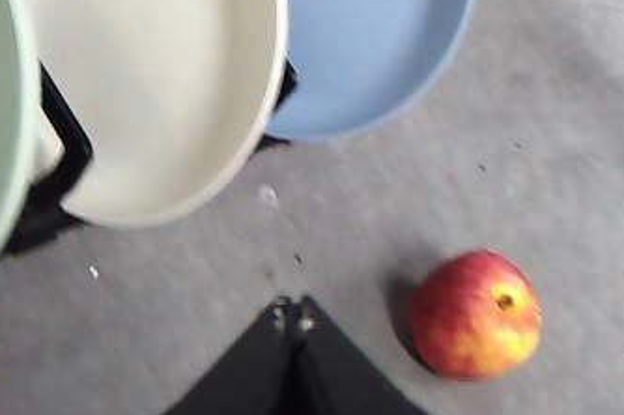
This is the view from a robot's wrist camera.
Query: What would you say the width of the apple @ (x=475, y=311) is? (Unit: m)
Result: About 0.08m
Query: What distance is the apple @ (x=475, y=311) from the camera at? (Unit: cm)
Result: About 48cm
